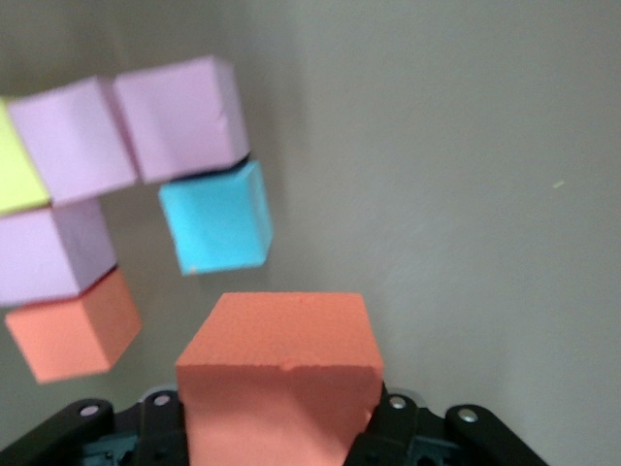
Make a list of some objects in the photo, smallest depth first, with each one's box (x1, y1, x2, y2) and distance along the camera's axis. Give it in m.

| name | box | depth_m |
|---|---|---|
| purple foam cube | [115, 56, 250, 183] | 0.226 |
| purple foam cube | [9, 77, 138, 204] | 0.227 |
| yellow foam cube | [0, 97, 49, 216] | 0.235 |
| blue foam cube | [159, 161, 273, 275] | 0.249 |
| purple foam cube | [0, 199, 116, 306] | 0.254 |

